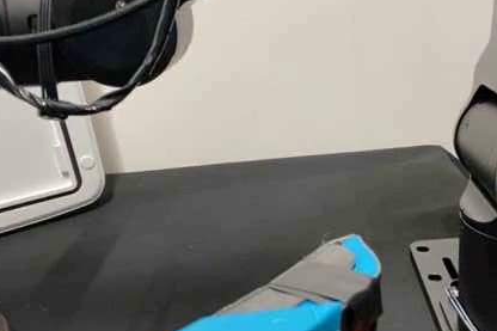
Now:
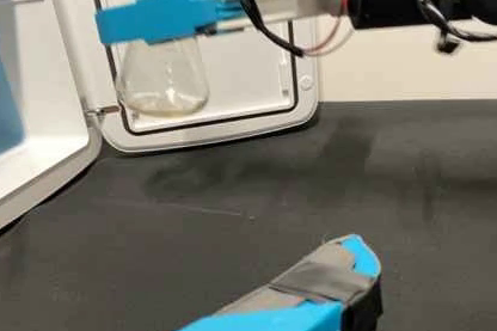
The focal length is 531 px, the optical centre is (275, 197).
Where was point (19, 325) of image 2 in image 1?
out of view
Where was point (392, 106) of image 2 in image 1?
[189, 173]
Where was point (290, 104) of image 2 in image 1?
[74, 185]
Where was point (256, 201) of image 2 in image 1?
[12, 311]
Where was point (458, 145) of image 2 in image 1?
[239, 213]
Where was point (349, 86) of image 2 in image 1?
[146, 155]
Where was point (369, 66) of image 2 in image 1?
[162, 135]
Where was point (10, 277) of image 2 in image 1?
out of view
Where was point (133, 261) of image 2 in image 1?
out of view
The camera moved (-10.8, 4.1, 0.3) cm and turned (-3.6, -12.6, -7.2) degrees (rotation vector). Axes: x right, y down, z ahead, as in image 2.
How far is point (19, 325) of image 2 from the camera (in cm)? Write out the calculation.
In image 1: out of view, so can't triangulate
Estimated depth ≈ 35.9 cm
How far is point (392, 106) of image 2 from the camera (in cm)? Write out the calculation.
In image 1: (189, 173)
Lens distortion: small
Corrected for the turn = (189, 173) rotated by (3.6, 12.6, 7.2) degrees = (312, 137)
Shift in x = 312 − 392 = -80 px
Pixels from centre = 312 − 275 = 37 px
Depth = (focal length × move right − pixels from centre × move ahead) ÷ shift = (531 × (-10.8) − 37 × 0.3) ÷ (-80) = (-5734.8 − 11.1) ÷ (-80) = -5745.9 ÷ (-80) = 71.8 cm
